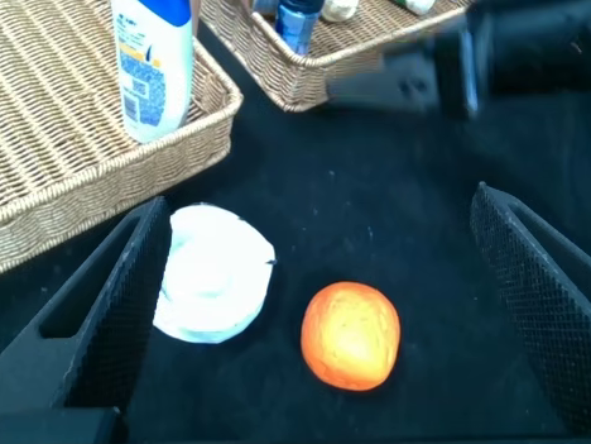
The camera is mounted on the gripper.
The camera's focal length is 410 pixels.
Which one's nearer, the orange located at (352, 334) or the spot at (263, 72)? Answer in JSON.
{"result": "orange located at (352, 334)"}
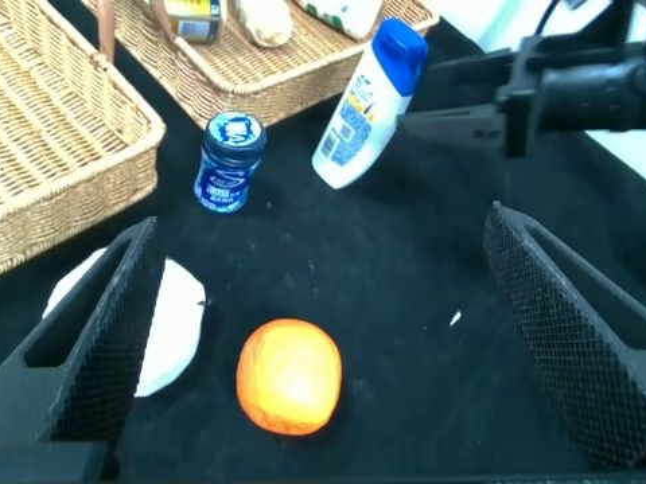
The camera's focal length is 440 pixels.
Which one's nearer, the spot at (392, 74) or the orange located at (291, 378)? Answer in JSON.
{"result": "orange located at (291, 378)"}
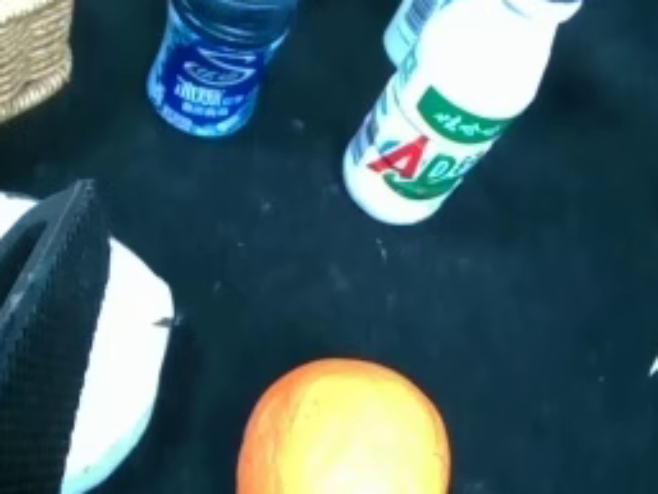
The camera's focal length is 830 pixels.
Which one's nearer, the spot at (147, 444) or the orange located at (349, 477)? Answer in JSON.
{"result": "orange located at (349, 477)"}
